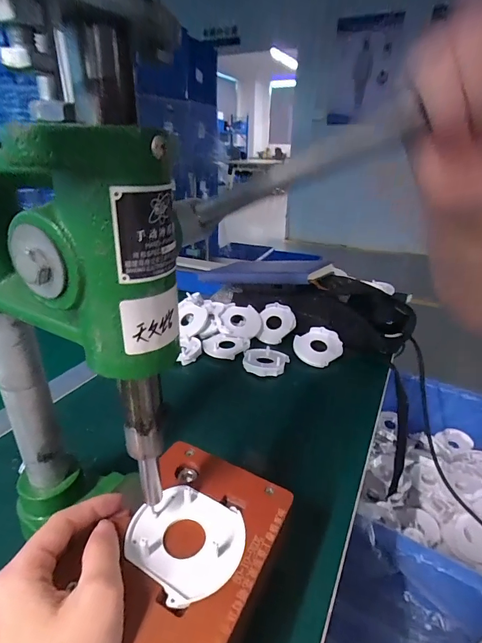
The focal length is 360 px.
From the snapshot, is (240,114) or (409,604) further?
(409,604)

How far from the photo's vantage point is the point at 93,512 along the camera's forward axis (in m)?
0.215

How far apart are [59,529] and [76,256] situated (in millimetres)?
156

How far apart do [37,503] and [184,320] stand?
1.186ft

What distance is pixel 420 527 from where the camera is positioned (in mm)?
609

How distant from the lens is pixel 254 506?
23.6cm

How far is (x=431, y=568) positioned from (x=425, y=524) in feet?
0.656

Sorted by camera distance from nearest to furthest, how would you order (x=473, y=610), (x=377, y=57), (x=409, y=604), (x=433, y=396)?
(x=377, y=57), (x=473, y=610), (x=409, y=604), (x=433, y=396)

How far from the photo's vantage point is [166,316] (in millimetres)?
155

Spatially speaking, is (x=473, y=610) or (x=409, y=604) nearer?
(x=473, y=610)

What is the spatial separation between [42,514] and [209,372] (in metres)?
0.270

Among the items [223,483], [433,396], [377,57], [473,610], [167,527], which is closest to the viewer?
[377,57]

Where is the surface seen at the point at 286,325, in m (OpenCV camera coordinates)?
(0.073, 0.006, 0.569)

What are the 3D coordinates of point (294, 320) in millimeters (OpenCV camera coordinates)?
(84, -1, 567)

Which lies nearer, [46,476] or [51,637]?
[51,637]

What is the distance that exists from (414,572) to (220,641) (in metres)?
0.404

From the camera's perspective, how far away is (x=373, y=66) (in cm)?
13.0

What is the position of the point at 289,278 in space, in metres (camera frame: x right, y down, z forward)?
(0.079, -0.068, 0.574)

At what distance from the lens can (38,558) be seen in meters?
0.180

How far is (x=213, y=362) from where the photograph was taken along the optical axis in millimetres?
516

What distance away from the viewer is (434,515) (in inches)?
24.75

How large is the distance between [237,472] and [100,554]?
0.103 m

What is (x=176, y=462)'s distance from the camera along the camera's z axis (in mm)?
267
